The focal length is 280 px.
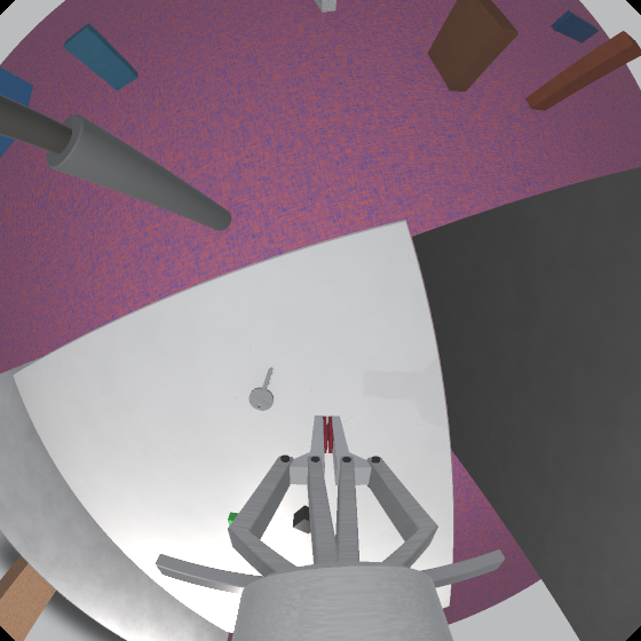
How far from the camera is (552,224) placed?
321mm

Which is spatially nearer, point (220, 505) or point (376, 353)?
point (376, 353)

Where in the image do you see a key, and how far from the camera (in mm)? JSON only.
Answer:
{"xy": [262, 395], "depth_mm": 290}

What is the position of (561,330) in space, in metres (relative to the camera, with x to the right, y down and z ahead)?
(0.437, 0.018, 0.365)

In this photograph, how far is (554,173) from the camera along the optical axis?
36.86 inches

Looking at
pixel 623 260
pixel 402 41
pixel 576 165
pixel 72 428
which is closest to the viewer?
pixel 623 260

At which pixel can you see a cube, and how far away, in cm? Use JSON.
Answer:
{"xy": [302, 520], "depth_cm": 29.8}

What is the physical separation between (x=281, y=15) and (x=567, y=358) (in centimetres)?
182.8

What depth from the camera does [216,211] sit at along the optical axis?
2.676 ft

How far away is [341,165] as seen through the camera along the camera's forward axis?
37.36 inches

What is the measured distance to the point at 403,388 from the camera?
0.969 feet

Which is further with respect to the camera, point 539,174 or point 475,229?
point 539,174

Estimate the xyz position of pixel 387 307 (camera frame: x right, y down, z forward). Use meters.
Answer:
(0.069, -0.014, 0.280)

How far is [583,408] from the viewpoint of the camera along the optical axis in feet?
1.05

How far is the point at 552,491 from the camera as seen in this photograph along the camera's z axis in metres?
0.40

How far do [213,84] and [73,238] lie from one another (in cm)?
101.8

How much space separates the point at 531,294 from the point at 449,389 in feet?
2.36

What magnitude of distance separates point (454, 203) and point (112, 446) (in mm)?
1296

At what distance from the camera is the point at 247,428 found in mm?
301
